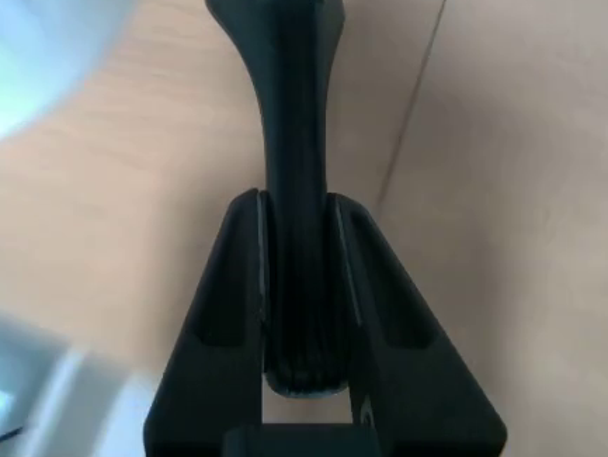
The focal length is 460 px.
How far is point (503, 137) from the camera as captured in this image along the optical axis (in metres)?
0.187

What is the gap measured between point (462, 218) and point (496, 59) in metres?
0.074

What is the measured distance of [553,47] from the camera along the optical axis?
0.200 metres

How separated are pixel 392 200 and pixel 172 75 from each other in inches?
4.26

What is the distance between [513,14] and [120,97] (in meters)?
0.175

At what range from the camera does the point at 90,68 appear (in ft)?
0.605

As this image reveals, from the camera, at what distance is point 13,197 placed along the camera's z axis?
0.177 meters

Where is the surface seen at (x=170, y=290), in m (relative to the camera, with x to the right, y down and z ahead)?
(-0.050, 0.023, 0.168)

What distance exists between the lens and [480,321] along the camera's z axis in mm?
166

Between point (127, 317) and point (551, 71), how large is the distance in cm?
19.6

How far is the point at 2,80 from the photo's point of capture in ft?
0.525

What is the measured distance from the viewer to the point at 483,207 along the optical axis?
179mm

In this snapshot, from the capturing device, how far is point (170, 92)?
192 millimetres

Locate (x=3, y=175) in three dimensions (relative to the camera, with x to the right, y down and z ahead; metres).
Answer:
(-0.126, -0.022, 0.180)

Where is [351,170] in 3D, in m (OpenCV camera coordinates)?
(0.018, -0.023, 0.182)

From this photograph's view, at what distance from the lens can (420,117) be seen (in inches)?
7.48

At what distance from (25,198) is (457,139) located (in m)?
0.176

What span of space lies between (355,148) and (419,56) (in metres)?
0.052
